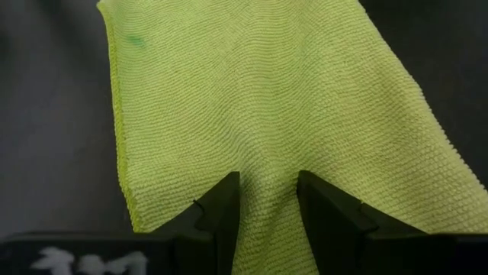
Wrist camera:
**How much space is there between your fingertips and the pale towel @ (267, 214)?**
approx 0.015 m

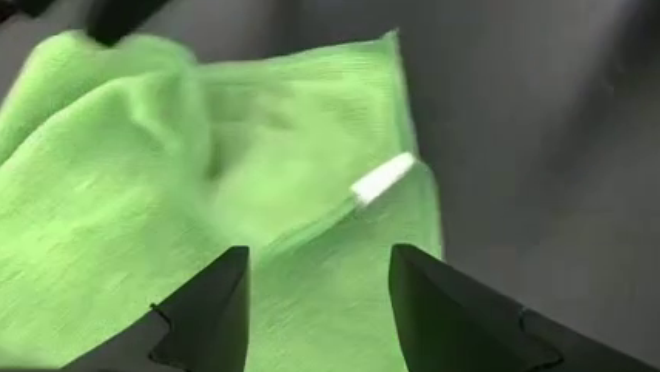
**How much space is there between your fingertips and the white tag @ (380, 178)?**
approx 0.100 m

